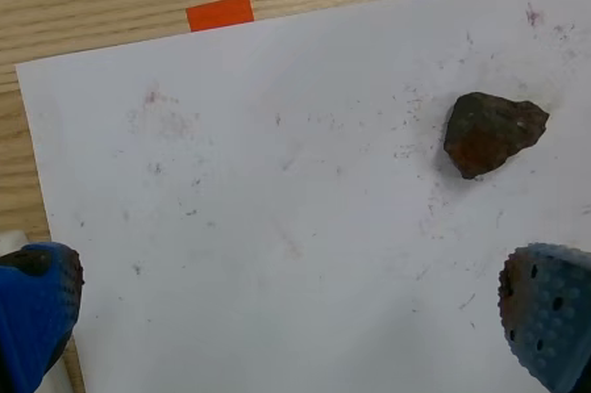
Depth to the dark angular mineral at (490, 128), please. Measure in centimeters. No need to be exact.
The camera sees the dark angular mineral at (490, 128) at a depth of 15 cm.
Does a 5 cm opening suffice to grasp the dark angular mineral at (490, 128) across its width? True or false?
true
